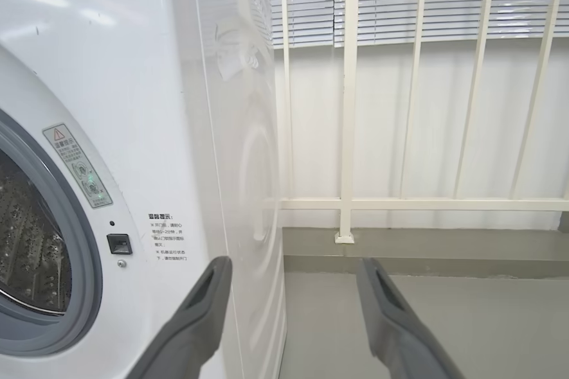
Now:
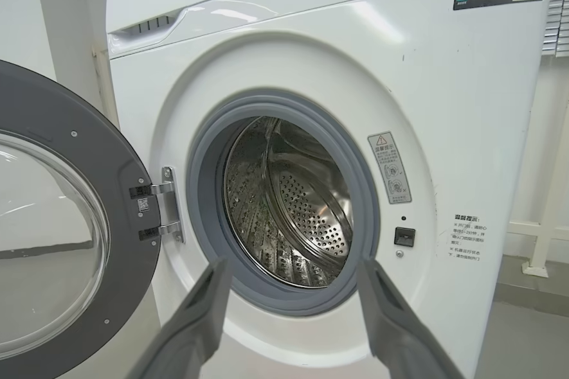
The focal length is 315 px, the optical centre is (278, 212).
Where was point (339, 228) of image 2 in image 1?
hidden
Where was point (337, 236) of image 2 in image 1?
hidden
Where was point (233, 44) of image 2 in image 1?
out of view
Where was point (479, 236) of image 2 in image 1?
[178, 234]
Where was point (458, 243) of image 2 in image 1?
[162, 245]
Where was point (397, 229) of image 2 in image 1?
[109, 236]
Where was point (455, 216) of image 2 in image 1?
[149, 216]
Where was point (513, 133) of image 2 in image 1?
[173, 117]
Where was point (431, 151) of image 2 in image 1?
[102, 144]
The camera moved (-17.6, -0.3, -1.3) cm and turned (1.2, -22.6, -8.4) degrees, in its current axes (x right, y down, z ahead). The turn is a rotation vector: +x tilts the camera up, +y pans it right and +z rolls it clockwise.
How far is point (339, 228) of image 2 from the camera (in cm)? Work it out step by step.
In image 1: hidden, so can't triangulate
Estimated depth ≈ 74.6 cm
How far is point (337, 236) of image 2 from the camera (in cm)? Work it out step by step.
In image 1: hidden, so can't triangulate
Estimated depth ≈ 76.3 cm
